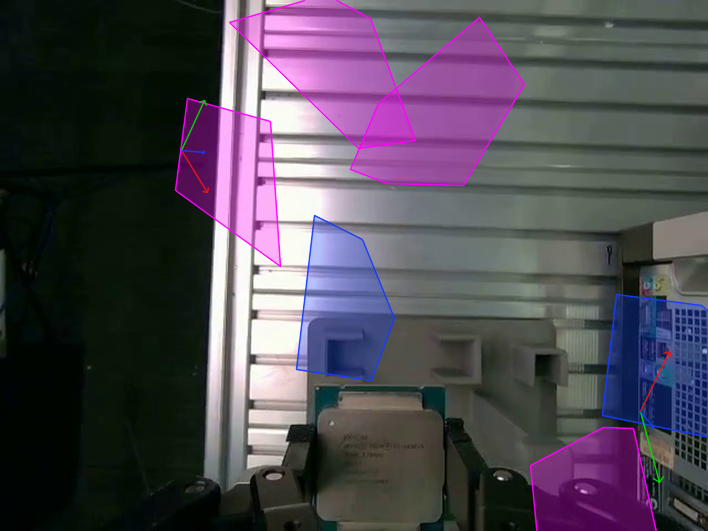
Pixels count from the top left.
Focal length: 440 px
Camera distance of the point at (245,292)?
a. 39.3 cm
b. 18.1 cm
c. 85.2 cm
a
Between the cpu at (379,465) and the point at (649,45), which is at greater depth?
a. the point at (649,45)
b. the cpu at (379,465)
a
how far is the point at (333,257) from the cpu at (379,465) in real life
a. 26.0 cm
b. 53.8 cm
a
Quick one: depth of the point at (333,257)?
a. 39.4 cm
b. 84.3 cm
a
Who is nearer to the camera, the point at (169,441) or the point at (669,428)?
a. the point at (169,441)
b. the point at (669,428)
b
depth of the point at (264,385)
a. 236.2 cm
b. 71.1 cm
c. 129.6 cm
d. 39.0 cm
d
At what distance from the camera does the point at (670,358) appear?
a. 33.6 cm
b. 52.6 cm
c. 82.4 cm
a
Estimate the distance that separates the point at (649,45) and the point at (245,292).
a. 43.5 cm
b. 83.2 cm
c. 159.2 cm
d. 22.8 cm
a
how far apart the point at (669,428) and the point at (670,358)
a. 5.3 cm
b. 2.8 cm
a
